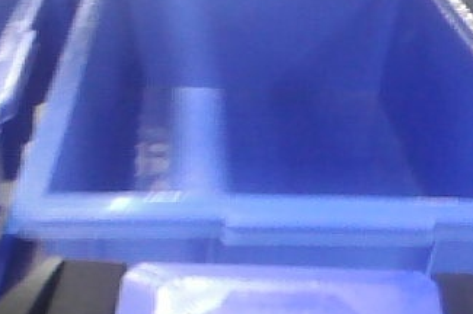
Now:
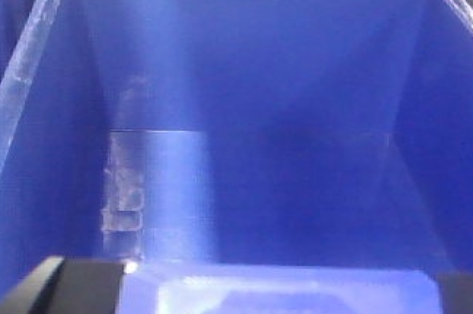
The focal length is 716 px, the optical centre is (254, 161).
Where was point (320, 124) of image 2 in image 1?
[318, 84]
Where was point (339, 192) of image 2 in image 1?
[331, 137]
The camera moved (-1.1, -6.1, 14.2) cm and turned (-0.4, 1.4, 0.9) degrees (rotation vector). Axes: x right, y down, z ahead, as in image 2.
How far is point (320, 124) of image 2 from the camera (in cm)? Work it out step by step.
In image 1: (318, 84)
Lens distortion: small
Without the rotation = (318, 84) rotated by (0.4, -1.4, -0.9) degrees = (299, 78)
Parallax in y = 78 - 124 = -46 px
Pixels from centre = 78 - 161 = -83 px
Depth = (focal length * move down - pixels from centre * move ahead) / parallax = (716 * (-6.1) - (-83) * 14.2) / (-46) = (-4367.6 - (-1178.6)) / (-46) = -3189 / (-46) = 69.3 cm
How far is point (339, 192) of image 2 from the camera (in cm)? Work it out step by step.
In image 1: (331, 137)
Lens distortion: small
Without the rotation = (331, 137) rotated by (0.4, -1.4, -0.9) degrees = (313, 131)
Parallax in y = 131 - 192 = -61 px
Pixels from centre = 131 - 161 = -30 px
Depth = (focal length * move down - pixels from centre * move ahead) / parallax = (716 * (-6.1) - (-30) * 14.2) / (-61) = (-4367.6 - (-426)) / (-61) = -3941.6 / (-61) = 64.6 cm
